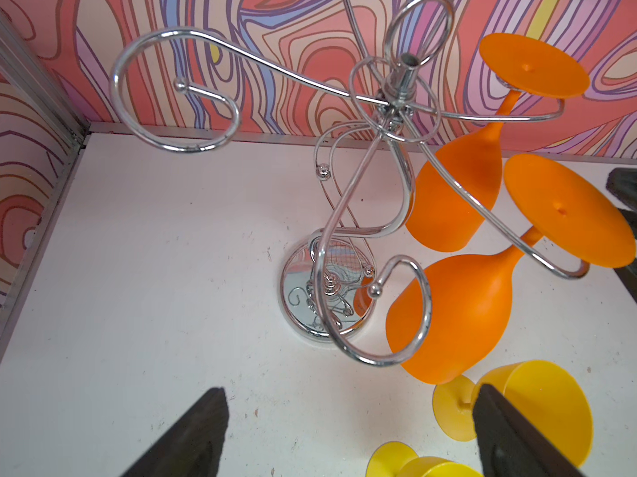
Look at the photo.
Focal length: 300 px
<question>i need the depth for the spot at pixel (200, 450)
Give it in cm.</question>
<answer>About 8.5 centimeters.</answer>
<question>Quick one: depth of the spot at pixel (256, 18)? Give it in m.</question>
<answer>About 0.428 meters.</answer>
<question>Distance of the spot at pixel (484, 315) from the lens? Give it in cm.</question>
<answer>About 19.0 centimeters.</answer>
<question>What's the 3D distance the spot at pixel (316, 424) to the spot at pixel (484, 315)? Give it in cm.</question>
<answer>About 27.8 centimeters.</answer>
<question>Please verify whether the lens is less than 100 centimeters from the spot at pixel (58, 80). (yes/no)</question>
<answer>Yes.</answer>
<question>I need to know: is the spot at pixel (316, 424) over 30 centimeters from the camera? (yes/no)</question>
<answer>Yes.</answer>
